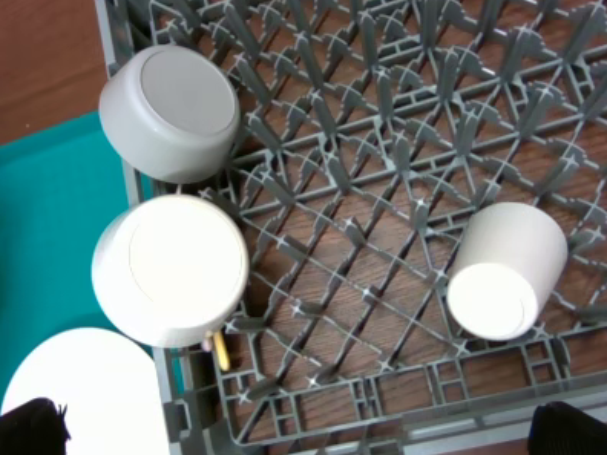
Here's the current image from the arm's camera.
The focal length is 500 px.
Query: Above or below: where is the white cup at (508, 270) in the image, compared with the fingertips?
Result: above
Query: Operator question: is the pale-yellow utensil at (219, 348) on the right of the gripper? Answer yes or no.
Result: no
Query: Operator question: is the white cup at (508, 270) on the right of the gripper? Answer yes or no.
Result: yes
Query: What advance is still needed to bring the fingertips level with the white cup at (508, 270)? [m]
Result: 0.200 m
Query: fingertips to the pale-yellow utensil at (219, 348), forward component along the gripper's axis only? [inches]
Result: 11.2 in
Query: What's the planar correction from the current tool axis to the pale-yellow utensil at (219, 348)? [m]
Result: left 0.068 m; down 0.192 m
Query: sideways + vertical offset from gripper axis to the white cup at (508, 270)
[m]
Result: right 0.129 m; down 0.070 m
